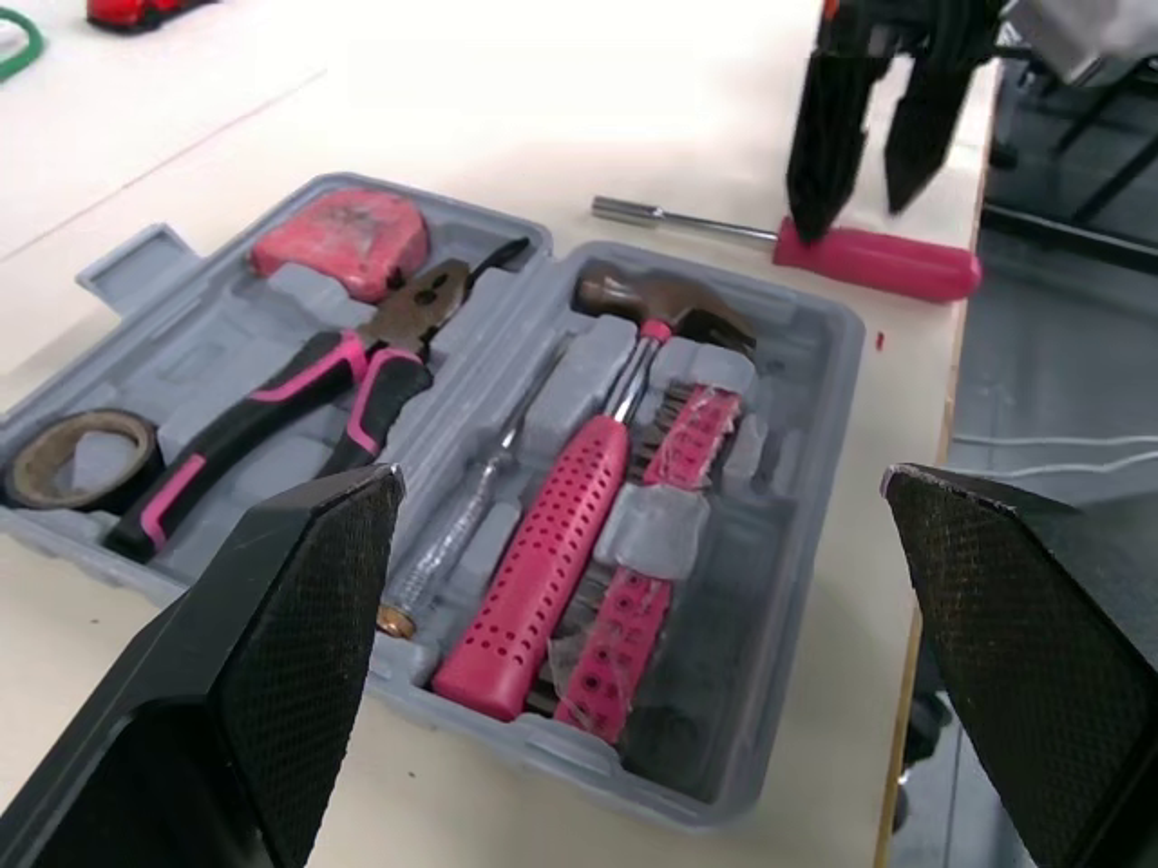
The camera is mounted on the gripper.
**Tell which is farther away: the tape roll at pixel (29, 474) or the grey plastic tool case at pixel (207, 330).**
the grey plastic tool case

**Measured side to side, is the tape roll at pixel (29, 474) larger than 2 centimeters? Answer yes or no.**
yes

